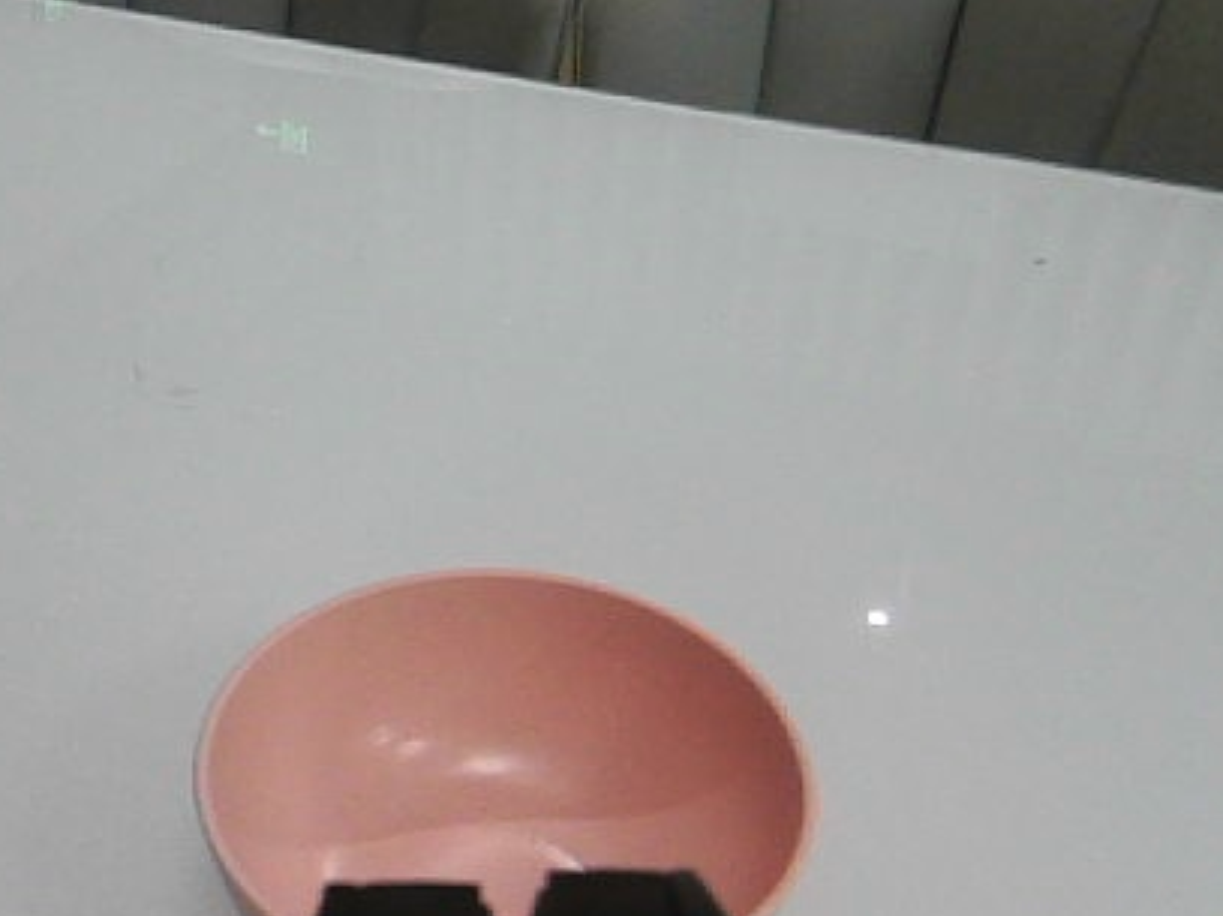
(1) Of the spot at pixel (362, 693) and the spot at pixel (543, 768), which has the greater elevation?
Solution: the spot at pixel (362, 693)
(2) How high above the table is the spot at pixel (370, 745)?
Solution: 0.025m
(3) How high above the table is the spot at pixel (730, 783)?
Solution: 0.036m
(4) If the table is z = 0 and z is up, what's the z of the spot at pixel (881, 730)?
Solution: 0.000m
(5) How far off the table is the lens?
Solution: 0.290m
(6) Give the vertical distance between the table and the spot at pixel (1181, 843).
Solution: 0.000m
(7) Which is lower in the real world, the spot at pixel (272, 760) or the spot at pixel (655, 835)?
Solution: the spot at pixel (655, 835)
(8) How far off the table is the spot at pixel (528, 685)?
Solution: 0.033m
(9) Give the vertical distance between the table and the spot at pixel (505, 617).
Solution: 0.050m
